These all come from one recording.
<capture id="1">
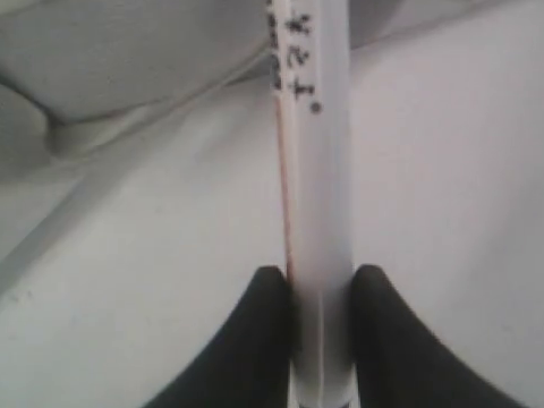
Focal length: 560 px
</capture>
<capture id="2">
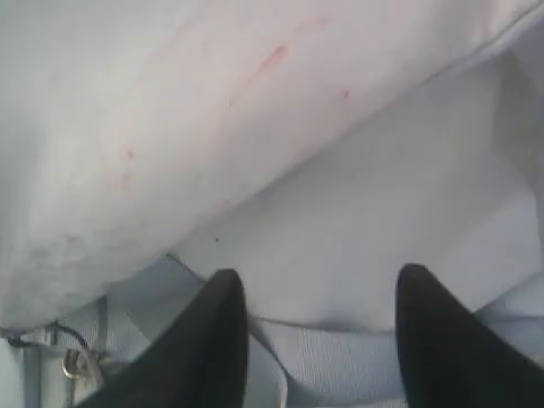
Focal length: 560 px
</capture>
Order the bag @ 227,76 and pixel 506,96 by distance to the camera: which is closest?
The bag @ 227,76, I think.
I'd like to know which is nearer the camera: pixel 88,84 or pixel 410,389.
Pixel 410,389, it seems.
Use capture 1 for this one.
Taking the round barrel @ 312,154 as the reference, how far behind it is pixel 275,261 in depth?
4.0 inches more distance.
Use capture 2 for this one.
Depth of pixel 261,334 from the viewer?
Pixel 261,334 sits about 11.4 inches away.
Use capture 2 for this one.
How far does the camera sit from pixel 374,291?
Somewhere near 10.5 inches.
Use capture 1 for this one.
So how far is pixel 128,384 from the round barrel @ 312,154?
6.5 inches
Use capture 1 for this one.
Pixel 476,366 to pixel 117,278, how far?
Just about 5.5 inches.
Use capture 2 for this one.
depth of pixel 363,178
Its depth is about 10.4 inches.
